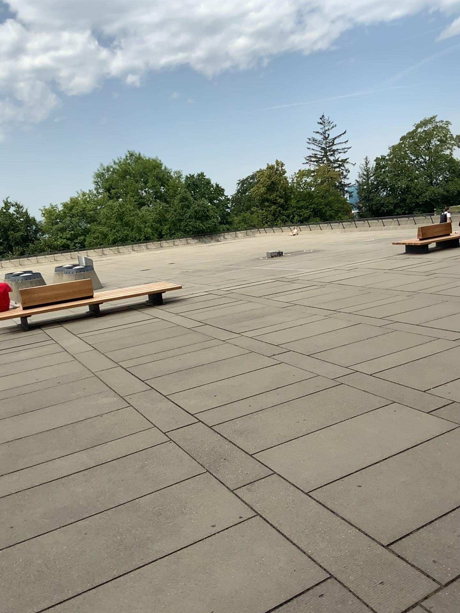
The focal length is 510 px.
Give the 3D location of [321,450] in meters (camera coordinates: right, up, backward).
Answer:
(0.75, -1.21, -4.23)

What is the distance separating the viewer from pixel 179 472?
4.13 m

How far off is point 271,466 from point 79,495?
1.49m

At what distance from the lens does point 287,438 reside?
14.9 ft

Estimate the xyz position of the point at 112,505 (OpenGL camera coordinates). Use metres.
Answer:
(-0.87, -1.47, -3.74)

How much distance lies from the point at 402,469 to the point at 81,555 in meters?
2.29

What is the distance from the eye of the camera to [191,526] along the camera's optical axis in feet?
11.1

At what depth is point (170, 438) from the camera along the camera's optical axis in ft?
15.7

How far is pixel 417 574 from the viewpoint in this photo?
8.97 feet

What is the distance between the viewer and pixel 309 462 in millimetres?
4043

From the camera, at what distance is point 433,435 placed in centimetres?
425

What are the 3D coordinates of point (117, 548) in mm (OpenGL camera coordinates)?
(-718, -1543, -3230)

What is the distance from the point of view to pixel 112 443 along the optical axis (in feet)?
15.7

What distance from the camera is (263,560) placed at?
2.96 meters
